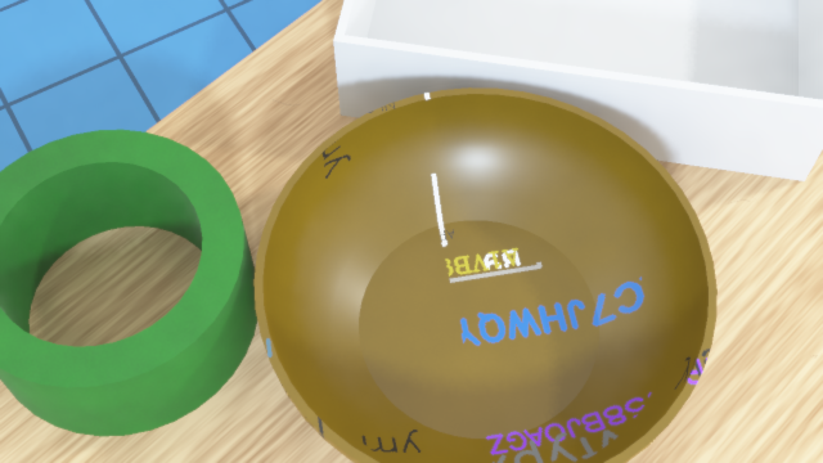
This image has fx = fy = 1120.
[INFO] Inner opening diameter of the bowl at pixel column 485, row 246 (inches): 6.3 in
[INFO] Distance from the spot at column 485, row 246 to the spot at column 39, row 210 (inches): 6.9 in
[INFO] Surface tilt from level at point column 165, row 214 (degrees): 90°
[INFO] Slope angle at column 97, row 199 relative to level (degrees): 90°
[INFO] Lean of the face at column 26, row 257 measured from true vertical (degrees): 0°
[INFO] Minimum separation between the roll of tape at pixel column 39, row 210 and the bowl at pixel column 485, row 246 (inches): 0.2 in
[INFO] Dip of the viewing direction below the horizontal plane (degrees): 60°
